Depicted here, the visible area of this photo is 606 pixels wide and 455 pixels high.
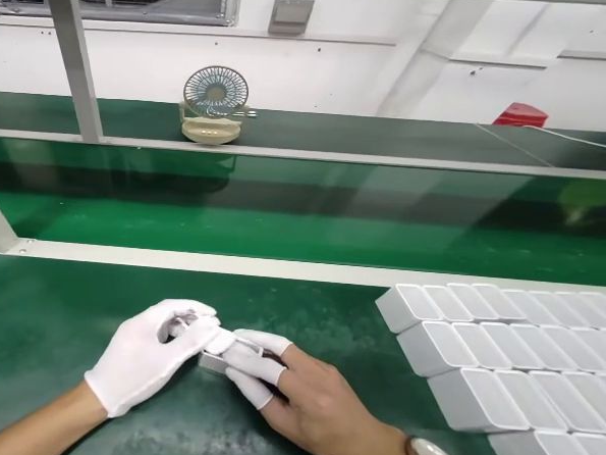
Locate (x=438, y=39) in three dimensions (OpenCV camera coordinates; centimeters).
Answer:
(65.4, -126.5, 186.9)

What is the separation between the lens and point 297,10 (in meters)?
1.68

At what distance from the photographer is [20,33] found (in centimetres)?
141.5

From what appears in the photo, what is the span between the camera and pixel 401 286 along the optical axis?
46.5cm

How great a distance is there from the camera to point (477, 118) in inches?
95.33

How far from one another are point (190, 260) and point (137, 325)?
20.5cm

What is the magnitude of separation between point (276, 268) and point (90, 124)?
1.959 feet

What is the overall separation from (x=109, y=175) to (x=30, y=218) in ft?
1.36

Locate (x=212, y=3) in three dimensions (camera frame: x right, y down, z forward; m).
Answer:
(-0.457, -1.631, 1.604)

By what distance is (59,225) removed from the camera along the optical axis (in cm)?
43.2

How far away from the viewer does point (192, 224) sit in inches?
20.74

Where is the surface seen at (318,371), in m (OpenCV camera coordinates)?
(0.010, 0.163, 0.307)

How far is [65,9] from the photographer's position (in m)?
0.41

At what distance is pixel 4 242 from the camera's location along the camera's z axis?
357mm

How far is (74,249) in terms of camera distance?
0.41 metres
